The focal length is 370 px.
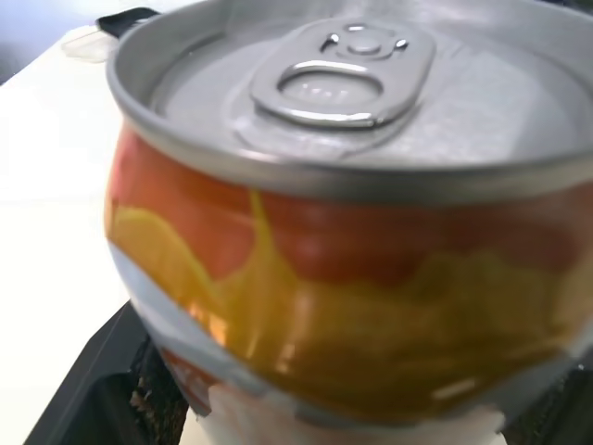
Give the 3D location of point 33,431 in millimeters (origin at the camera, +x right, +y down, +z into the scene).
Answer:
(-40, 32, 55)

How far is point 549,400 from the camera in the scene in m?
0.06

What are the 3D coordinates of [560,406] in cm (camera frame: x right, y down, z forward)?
(4.4, 3.1, 6.1)

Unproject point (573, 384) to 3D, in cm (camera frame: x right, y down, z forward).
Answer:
(4.5, 2.6, 5.9)

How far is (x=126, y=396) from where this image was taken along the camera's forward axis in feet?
0.20

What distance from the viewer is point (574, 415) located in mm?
59

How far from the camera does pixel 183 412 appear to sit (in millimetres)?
72

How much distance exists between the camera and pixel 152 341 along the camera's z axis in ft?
0.22

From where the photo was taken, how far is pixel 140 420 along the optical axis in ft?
0.21

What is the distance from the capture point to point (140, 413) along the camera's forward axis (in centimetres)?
6.3

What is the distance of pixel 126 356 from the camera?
6.2 cm

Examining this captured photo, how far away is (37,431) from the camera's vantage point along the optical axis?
0.181ft
